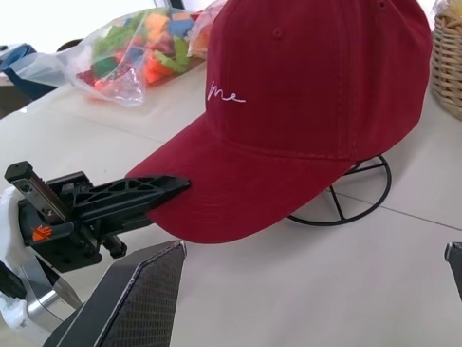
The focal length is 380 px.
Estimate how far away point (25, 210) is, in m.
0.239
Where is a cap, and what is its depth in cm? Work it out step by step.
Location: (316, 86)
Edge pixels: (220, 13), (331, 183)
Span in the image = √((331 - 220)² + (183 - 13)²) = 203 px
Actual span ≈ 14.5 cm
Distance from the camera = focal length × actual span / span in the image = 380 × 14.5 / 203 = 27.1 cm
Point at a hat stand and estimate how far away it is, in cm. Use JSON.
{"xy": [304, 221], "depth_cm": 35.9}
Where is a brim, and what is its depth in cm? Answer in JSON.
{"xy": [244, 190], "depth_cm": 26.9}
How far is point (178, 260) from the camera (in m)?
0.094
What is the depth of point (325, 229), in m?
0.350
